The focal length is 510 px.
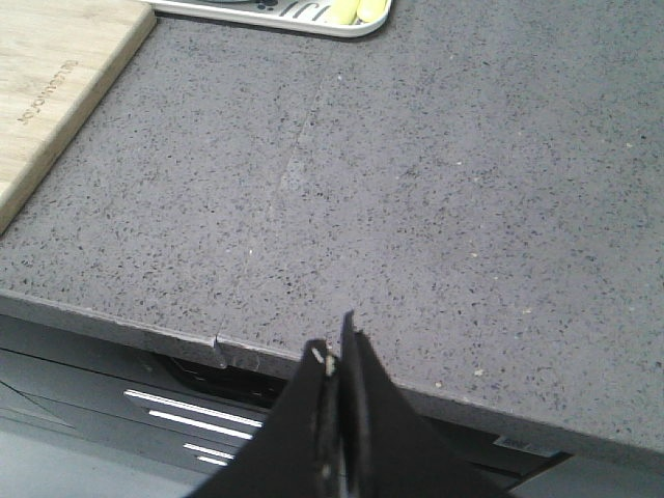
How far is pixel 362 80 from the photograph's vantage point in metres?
0.398

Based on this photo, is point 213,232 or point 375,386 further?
point 213,232

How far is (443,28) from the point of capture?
435mm

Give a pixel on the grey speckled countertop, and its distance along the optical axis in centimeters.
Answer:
(467, 188), 33.7 centimeters

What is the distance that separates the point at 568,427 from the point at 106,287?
0.851ft

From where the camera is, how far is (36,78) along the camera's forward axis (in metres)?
0.380

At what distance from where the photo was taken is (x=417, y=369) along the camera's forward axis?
269mm

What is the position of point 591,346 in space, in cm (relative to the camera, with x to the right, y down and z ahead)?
(14.1, 5.8, 27.6)

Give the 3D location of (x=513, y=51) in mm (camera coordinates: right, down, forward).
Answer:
(150, -151, 418)

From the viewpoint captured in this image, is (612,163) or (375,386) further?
(612,163)

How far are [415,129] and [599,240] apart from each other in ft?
0.460

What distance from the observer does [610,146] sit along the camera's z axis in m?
0.357

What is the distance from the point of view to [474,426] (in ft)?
0.904

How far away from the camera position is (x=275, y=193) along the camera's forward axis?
336 mm

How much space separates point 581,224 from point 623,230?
0.024 meters

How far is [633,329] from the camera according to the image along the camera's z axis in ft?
0.921

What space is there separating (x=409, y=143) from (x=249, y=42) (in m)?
0.169

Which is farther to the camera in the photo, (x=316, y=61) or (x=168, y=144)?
(x=316, y=61)
